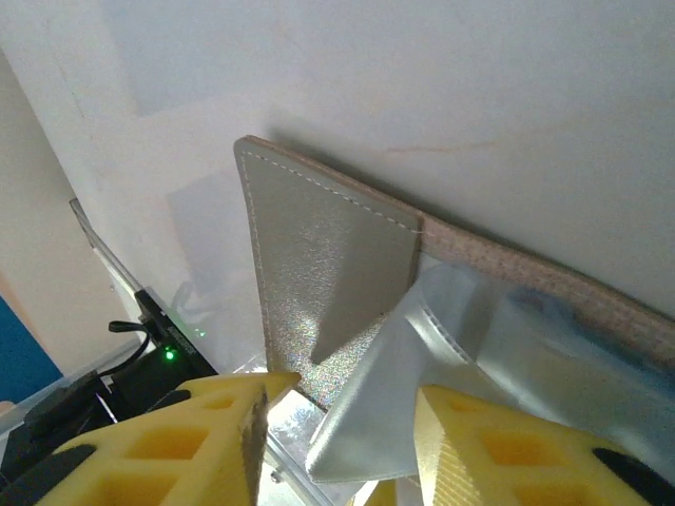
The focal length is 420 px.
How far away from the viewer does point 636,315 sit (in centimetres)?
6.2

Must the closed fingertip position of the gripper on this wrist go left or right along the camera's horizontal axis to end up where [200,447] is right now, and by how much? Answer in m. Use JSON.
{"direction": "left", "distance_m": 0.022}

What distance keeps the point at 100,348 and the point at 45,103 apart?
1.532ft

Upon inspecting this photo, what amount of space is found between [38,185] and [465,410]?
1.987ft

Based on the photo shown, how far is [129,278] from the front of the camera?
47.4cm

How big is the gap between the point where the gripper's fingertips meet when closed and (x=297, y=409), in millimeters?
129

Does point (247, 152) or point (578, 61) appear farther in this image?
point (247, 152)

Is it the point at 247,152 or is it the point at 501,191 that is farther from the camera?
the point at 247,152

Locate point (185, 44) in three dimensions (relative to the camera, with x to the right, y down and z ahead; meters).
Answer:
(-0.046, -0.063, 0.124)

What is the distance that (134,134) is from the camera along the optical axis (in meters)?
0.204

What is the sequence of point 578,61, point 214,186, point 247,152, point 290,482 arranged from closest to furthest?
point 578,61, point 247,152, point 214,186, point 290,482

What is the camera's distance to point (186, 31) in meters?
0.120

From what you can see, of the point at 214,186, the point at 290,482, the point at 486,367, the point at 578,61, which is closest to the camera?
the point at 578,61

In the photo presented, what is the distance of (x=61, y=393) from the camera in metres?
0.326

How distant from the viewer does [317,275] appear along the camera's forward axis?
0.123 m

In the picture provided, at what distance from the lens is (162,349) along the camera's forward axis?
379 mm

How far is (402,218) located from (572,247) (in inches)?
1.25

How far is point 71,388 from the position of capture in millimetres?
331

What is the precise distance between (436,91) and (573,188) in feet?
0.088

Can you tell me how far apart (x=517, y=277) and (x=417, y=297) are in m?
0.020

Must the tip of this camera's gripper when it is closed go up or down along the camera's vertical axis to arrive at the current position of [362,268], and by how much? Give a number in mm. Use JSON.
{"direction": "up", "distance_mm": 30}

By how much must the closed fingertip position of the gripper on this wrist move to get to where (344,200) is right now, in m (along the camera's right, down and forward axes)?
(0.001, -0.046, 0.002)

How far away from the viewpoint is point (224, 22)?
10.4 cm

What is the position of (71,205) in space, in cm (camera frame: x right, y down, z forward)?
(-35.9, -6.5, 55.7)

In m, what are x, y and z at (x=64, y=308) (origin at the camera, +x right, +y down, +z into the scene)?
(-0.405, 0.083, 0.615)

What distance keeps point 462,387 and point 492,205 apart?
3.7cm

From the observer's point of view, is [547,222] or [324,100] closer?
[547,222]
